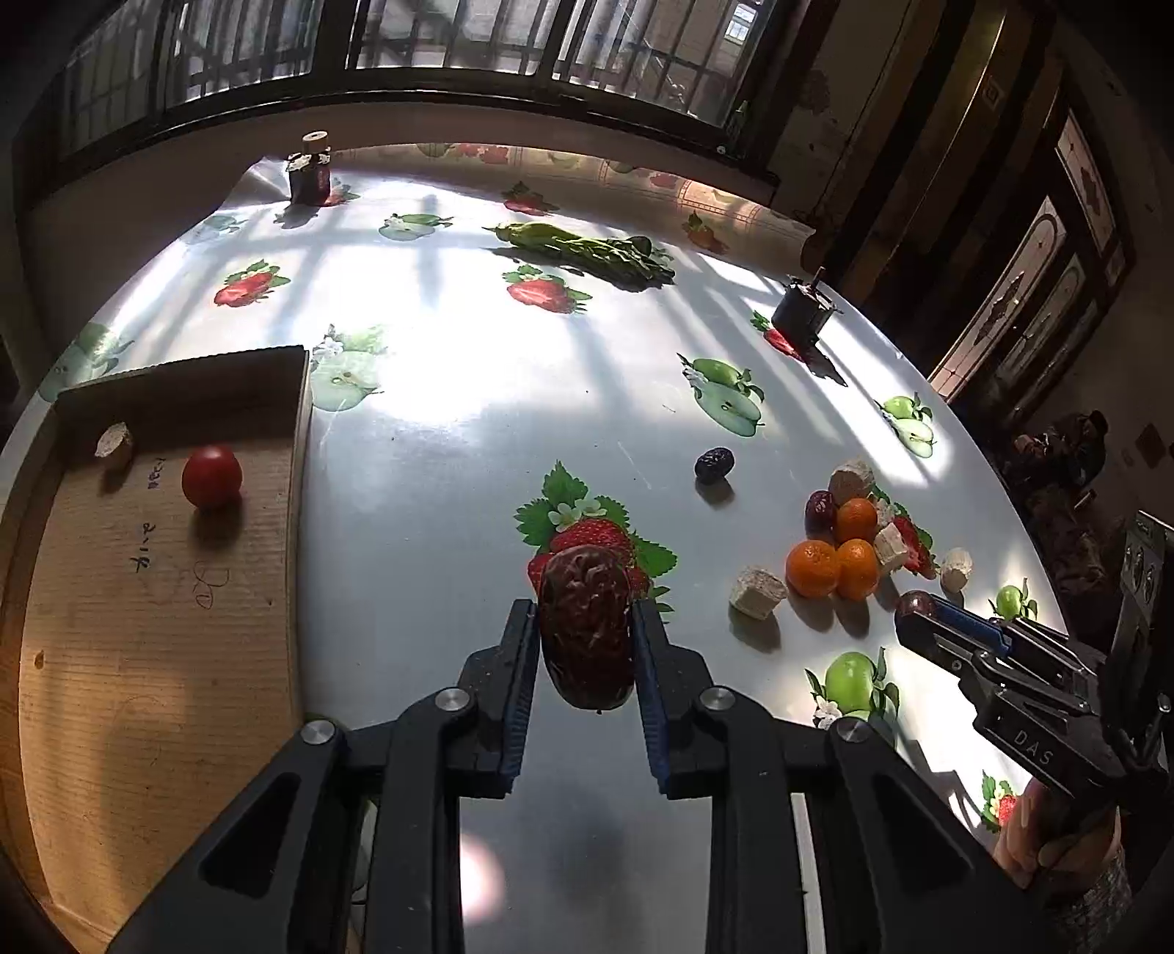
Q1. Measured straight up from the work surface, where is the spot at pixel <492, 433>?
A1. Approximately 0 mm

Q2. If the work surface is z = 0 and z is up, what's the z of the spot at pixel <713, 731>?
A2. Approximately 103 mm

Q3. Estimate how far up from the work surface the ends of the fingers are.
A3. Approximately 55 mm

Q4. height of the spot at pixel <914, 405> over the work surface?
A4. Approximately 20 mm

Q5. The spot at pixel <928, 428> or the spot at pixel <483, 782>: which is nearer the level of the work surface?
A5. The spot at pixel <928, 428>

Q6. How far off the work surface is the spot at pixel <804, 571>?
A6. Approximately 17 mm

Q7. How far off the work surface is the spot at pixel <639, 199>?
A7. Approximately 32 mm

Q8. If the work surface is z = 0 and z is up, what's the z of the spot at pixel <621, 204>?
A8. Approximately 20 mm

